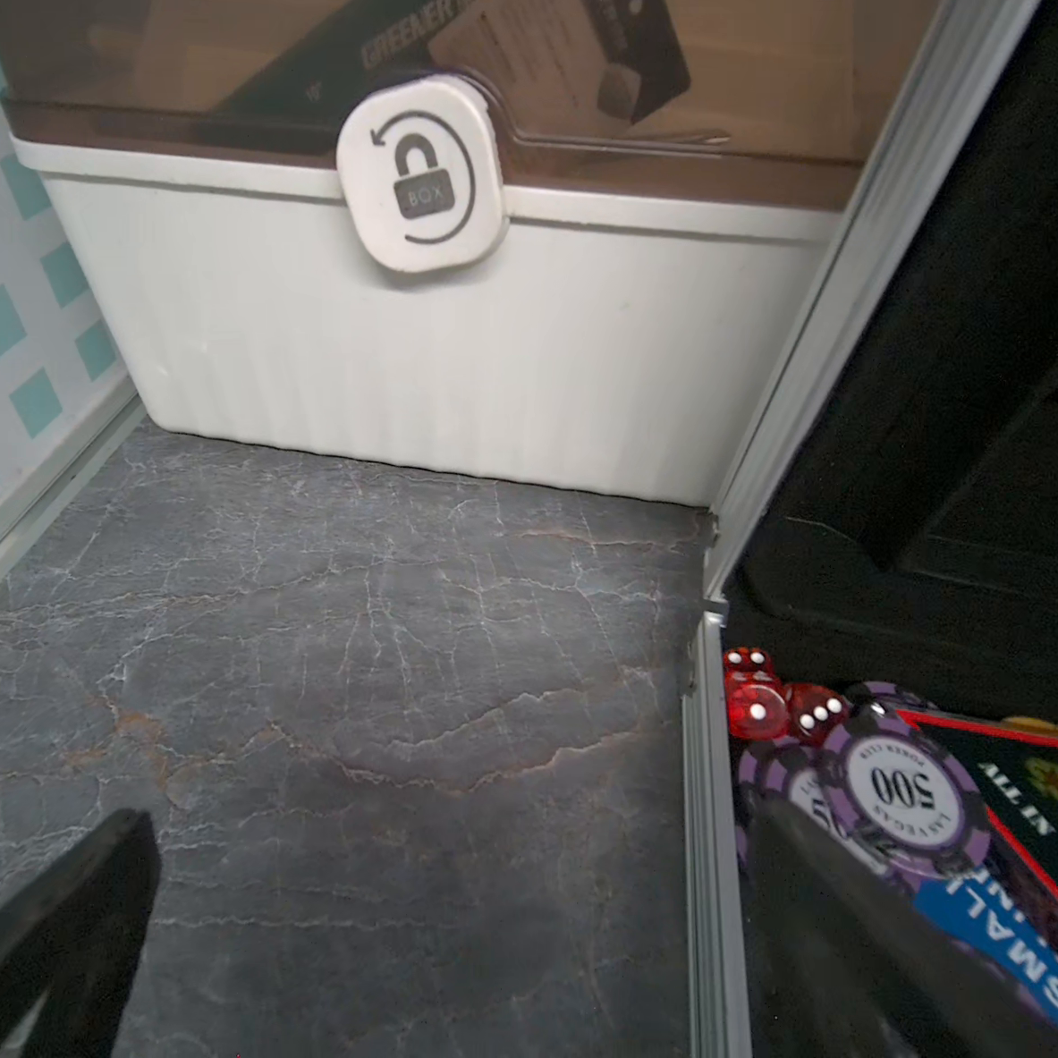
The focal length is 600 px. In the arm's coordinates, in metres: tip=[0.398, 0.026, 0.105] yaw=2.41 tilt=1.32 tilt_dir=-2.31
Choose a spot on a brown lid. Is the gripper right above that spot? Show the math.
Brown lid: at (710, 166)
Going straight down, the gripper lands at: (445, 997)
Gap right in the picture ~ 0.075 m
Gap up in the picture ~ 0.150 m
Picture right, in the arm's axes = (cos(yaw), sin(yaw)) = (cos(2.41), sin(2.41)) = (-0.744, 0.668)
Picture up, in the arm's axes = (-sin(yaw), cos(yaw)) = (-0.668, -0.744)
Move = gap right * picture right + gap up * picture up = 0.075 * (-0.744, 0.668) + 0.150 * (-0.668, -0.744) = (-0.156, -0.061) m
Target = tip + move = (0.398, 0.026) + (-0.156, -0.061) = (0.242, -0.035) m
Distance to move = sqrt((-0.156)**2 + (-0.061)**2) = 0.168 m
Lined up (within 0.02 m)? 0.168 >= 0.02, so no
